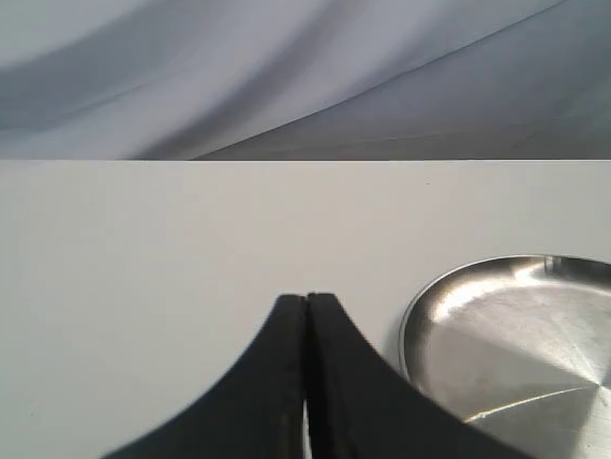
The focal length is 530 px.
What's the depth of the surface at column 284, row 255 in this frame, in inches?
19.9 in.
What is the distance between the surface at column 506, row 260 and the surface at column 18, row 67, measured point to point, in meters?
1.059 m.
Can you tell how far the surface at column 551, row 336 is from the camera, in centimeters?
39.2 cm.
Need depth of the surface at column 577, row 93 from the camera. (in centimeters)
109.3 cm.
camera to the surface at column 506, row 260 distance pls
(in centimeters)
45.9 cm.
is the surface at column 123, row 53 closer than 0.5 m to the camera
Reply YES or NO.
NO.
